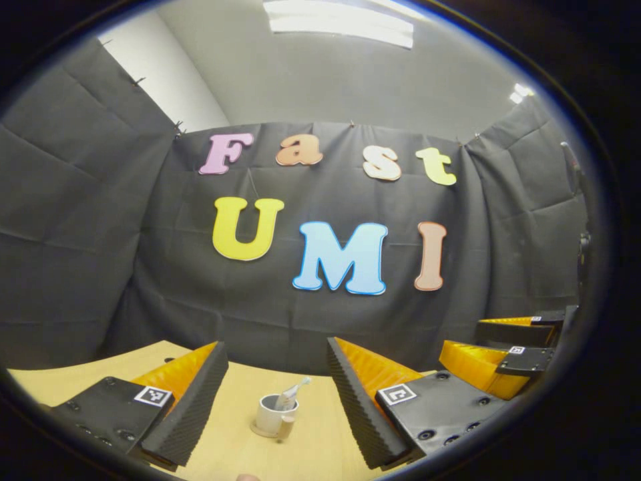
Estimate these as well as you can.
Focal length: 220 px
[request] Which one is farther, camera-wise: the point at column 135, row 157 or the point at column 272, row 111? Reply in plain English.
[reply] For the point at column 135, row 157 versus the point at column 272, row 111, the deeper object is the point at column 272, row 111.
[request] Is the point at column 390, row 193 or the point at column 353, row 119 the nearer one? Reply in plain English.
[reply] Out of the point at column 390, row 193 and the point at column 353, row 119, closest to the camera is the point at column 390, row 193.
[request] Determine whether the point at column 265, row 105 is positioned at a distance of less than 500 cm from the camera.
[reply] Yes
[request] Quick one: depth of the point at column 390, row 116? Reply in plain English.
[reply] Seen from the camera, the point at column 390, row 116 lies at a depth of 237 cm.
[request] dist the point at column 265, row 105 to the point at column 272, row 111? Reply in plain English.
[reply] The direct distance between the point at column 265, row 105 and the point at column 272, row 111 works out to 16 cm.
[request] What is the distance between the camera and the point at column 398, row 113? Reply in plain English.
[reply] Looking through the camera, the point at column 398, row 113 is about 229 cm away.
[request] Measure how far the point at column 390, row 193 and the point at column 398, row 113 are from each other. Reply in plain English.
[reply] Measured in 3D, the distance from the point at column 390, row 193 to the point at column 398, row 113 is 227 cm.
